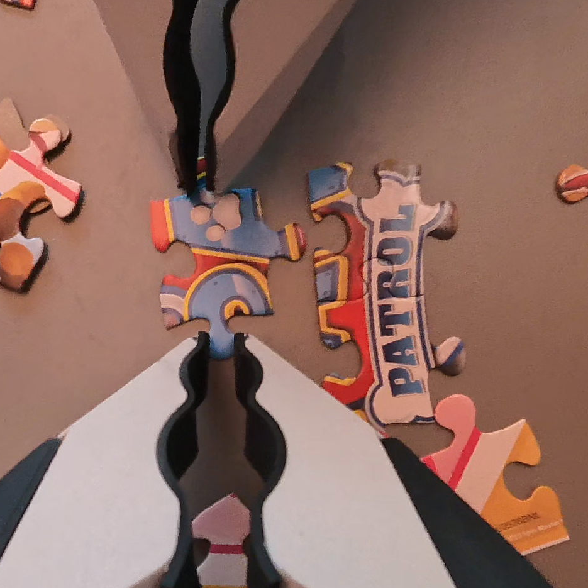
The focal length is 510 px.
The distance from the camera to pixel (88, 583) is 5.9 cm.
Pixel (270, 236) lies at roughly 16.0 cm from the camera.
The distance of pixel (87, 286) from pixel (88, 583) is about 10.7 cm.
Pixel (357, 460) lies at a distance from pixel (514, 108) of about 12.8 cm.
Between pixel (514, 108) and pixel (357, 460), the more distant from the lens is pixel (514, 108).
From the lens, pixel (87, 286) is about 15.2 cm away.
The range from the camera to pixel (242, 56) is 12.1 cm.
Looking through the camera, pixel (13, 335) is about 14.6 cm away.
